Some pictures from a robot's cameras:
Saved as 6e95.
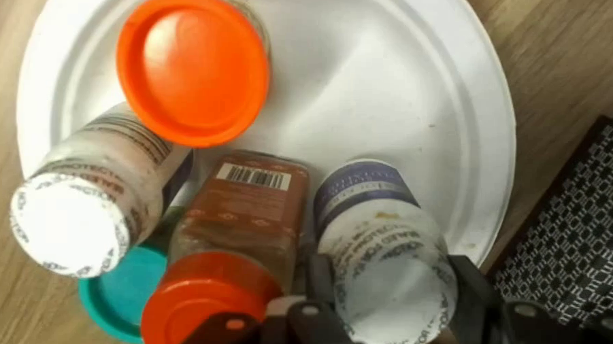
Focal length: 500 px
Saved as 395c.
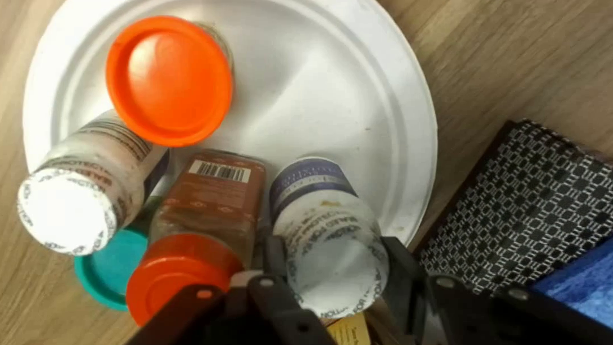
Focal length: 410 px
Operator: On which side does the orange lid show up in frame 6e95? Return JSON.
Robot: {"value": "left"}
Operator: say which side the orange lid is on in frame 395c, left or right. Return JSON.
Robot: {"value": "left"}
